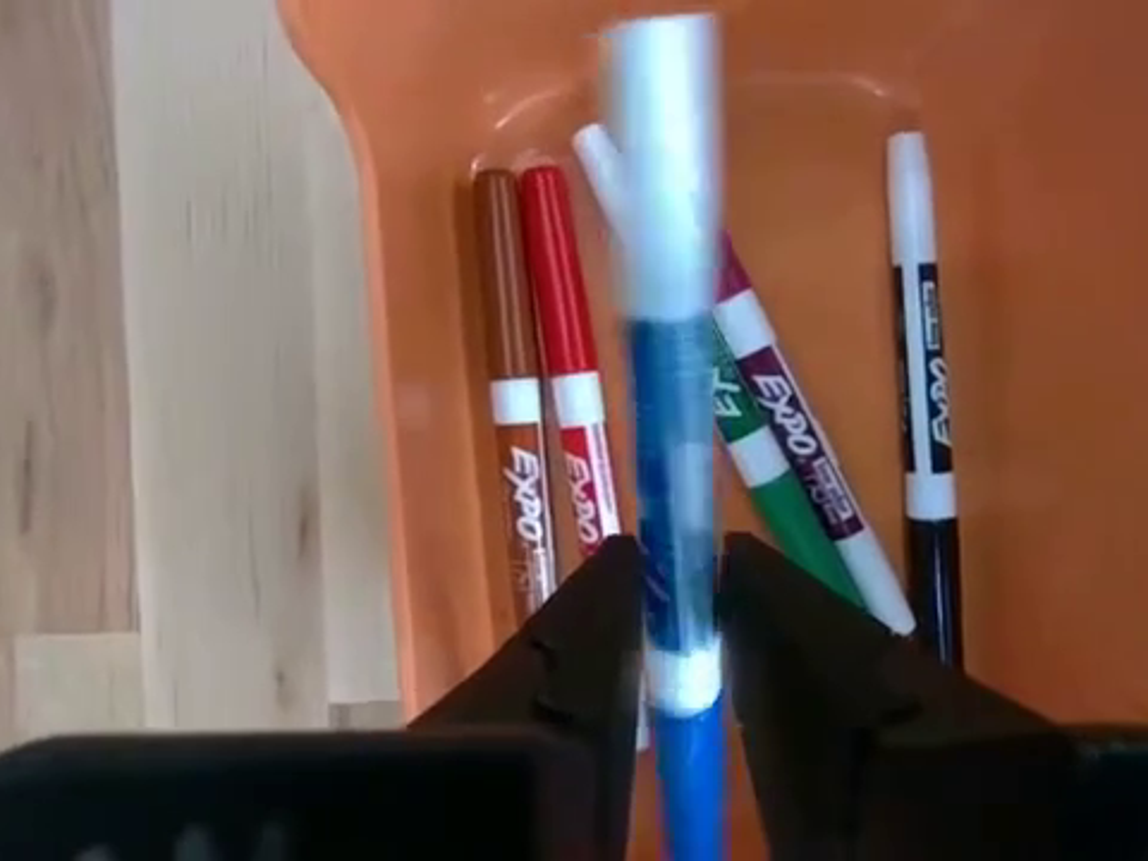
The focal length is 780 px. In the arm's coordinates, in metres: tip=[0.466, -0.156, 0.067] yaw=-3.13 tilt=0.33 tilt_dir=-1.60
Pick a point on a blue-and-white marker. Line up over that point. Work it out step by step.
Blue-and-white marker: pixel (666, 359)
Spot straight below the gripper: (689, 563)
Gap right in the image ≈ -0.004 m
Gap up in the image ≈ 0.028 m
Image right, in the arm's axes = (cos(yaw), sin(yaw)) = (cos(-3.13), sin(-3.13)) = (-1.000, -0.012)
Image up, in the arm's axes = (-sin(yaw), cos(yaw)) = (0.012, -1.000)
Move = gap right · image right + gap up · image up = -0.004 · (-1.000, -0.012) + 0.028 · (0.012, -1.000) = (0.004, -0.028) m
New position = tip + move = (0.466, -0.156) + (0.004, -0.028) = (0.470, -0.184) m
Length of the move = √(0.004² + (-0.028)²) = 0.028 m
Lined up already (within 0.02 m)? 0.028 ≥ 0.02, so no
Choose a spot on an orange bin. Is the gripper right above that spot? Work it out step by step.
Orange bin: pixel (1125, 359)
Spot straight below the gripper: (689, 563)
Gap right in the image ≈ 0.085 m
Gap up in the image ≈ 0.031 m
Image right, in the arm's axes = (cos(yaw), sin(yaw)) = (cos(-3.13), sin(-3.13)) = (-1.000, -0.012)
Image up, in the arm's axes = (-sin(yaw), cos(yaw)) = (0.012, -1.000)
Move = gap right · image right + gap up · image up = 0.085 · (-1.000, -0.012) + 0.031 · (0.012, -1.000) = (-0.085, -0.032) m
New position = tip + move = (0.466, -0.156) + (-0.085, -0.032) = (0.381, -0.188) m
Length of the move = √((-0.085)² + (-0.032)²) = 0.091 m
Lined up (within 0.02 m)? 0.091 ≥ 0.02, so no
